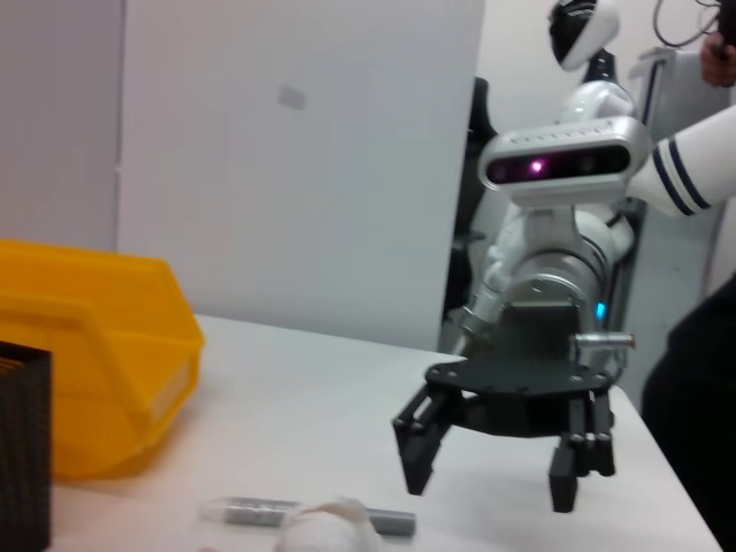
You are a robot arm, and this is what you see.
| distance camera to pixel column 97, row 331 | 0.41 m |
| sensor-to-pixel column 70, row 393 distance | 0.43 m |
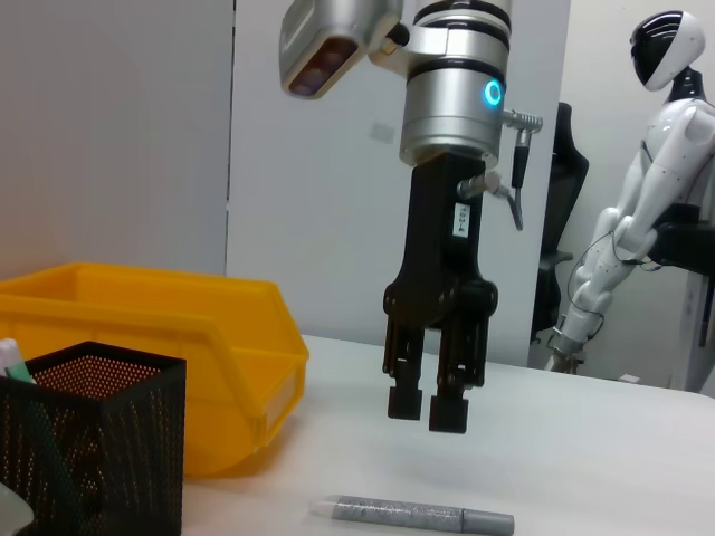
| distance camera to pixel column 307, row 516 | 0.44 m |
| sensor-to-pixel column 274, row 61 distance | 0.86 m |
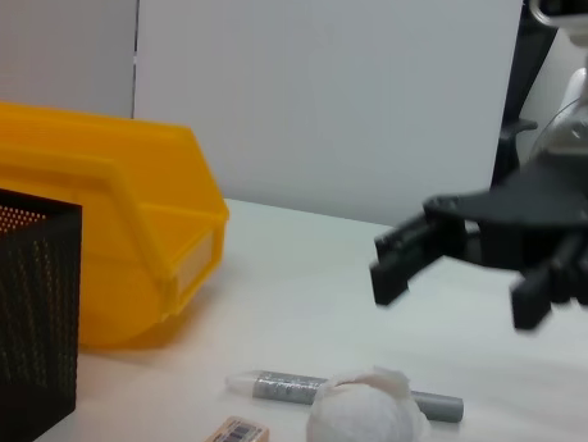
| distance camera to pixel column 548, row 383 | 0.50 m |
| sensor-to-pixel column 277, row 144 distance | 0.86 m |
